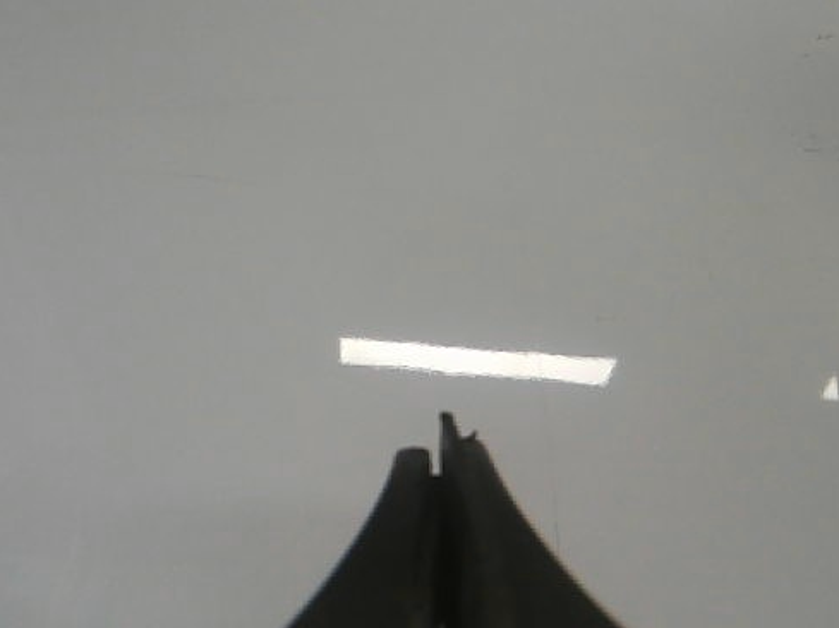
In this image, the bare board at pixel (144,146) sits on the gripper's left.
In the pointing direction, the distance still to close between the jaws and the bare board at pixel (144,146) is 29cm.
